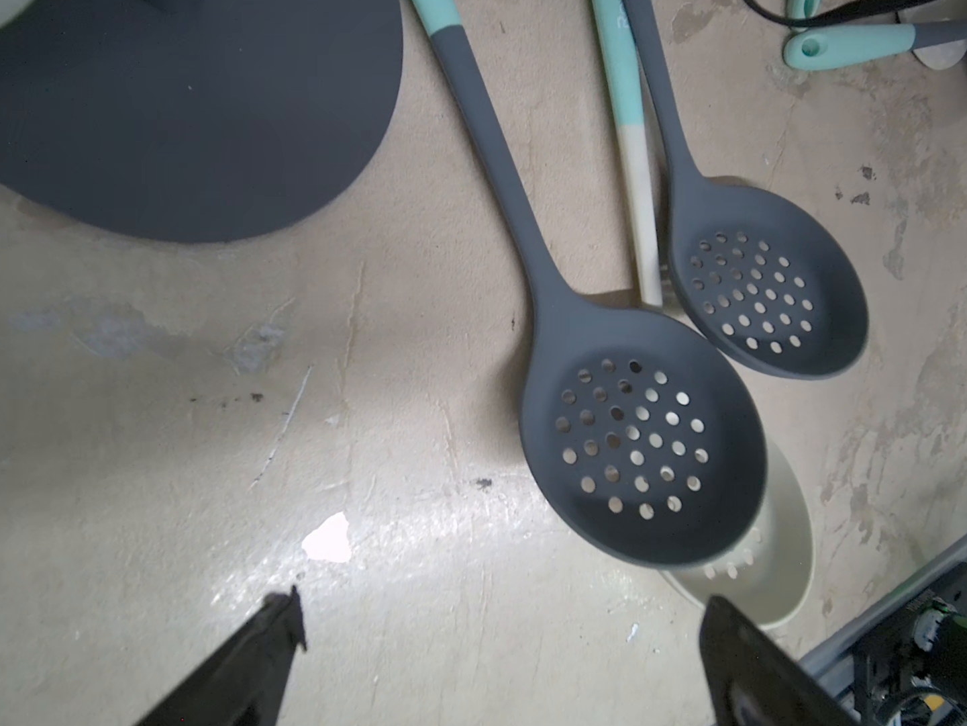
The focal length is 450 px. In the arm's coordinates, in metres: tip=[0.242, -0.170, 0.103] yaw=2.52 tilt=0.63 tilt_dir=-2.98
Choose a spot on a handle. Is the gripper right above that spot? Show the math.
Handle: at (439, 4)
Spot straight below the gripper: (395, 491)
Error right in the image ~ 0.013 m
Error up in the image ~ 0.163 m
Image right, in the arm's axes = (cos(yaw), sin(yaw)) = (cos(2.52), sin(2.52)) = (-0.813, 0.582)
Image up, in the arm's axes = (-sin(yaw), cos(yaw)) = (-0.582, -0.813)
Move = error right * image right + error up * image up = 0.013 * (-0.813, 0.582) + 0.163 * (-0.582, -0.813) = (-0.105, -0.125) m
Target = tip + move = (0.242, -0.170) + (-0.105, -0.125) = (0.137, -0.295) m
Distance to move = sqrt((-0.105)**2 + (-0.125)**2) = 0.163 m
Lined up (within 0.02 m)? 0.163 >= 0.02, so no
